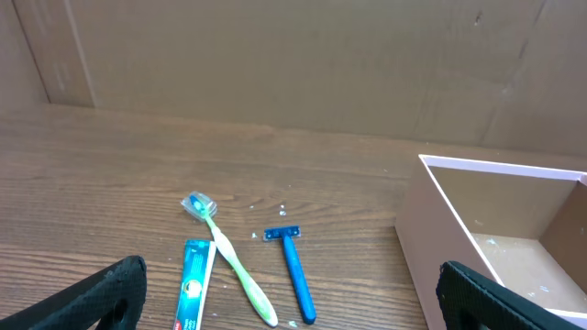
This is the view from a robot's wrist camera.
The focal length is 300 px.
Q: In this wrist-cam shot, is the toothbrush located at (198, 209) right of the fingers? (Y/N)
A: N.
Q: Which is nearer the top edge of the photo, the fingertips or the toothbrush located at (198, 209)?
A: The toothbrush located at (198, 209).
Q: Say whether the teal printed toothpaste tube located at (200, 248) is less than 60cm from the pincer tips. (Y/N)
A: Y.
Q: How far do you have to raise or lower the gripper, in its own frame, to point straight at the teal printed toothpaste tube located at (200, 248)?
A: Down 13.7cm.
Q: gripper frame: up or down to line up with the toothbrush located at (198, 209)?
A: Down.
